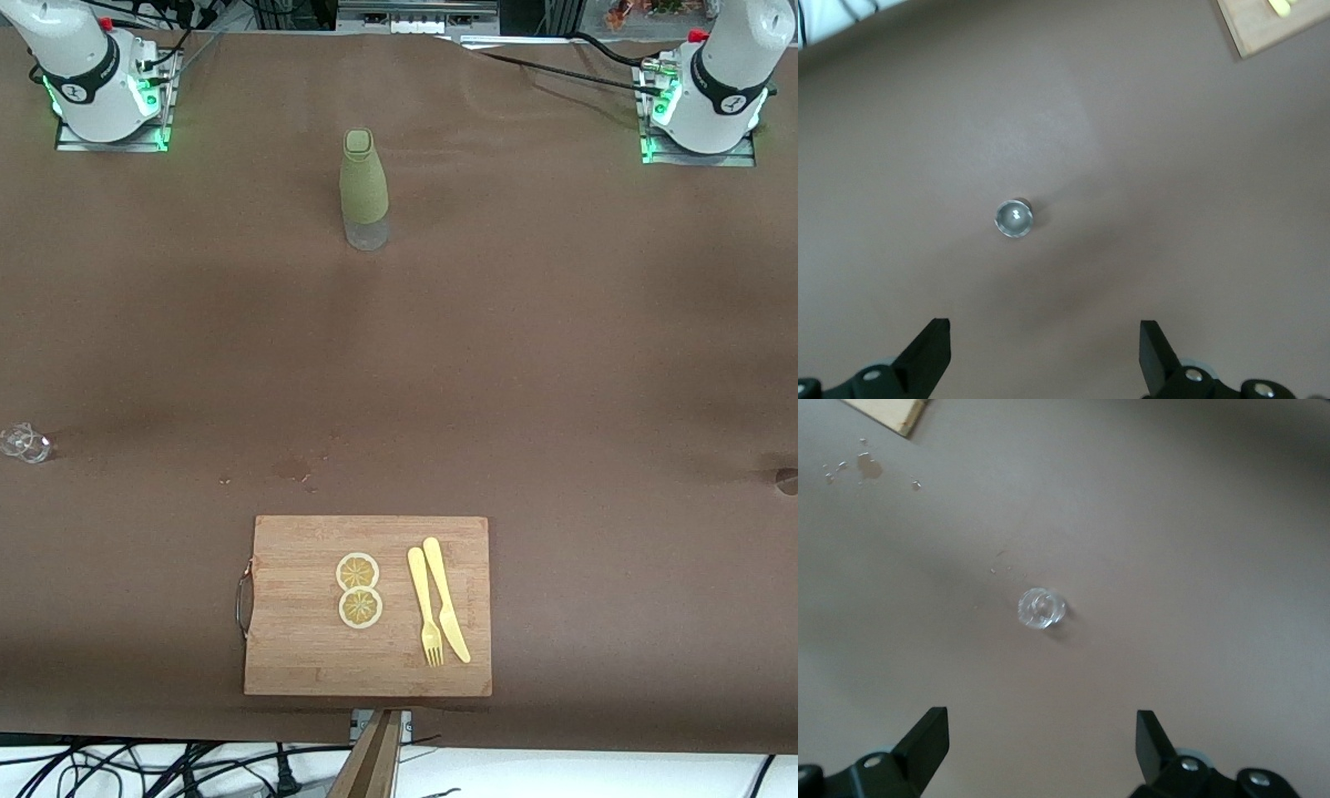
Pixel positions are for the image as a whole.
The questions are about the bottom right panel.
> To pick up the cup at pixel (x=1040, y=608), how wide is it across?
Roughly 7.1 cm.
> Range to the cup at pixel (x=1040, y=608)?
I'd say 45.0 cm.
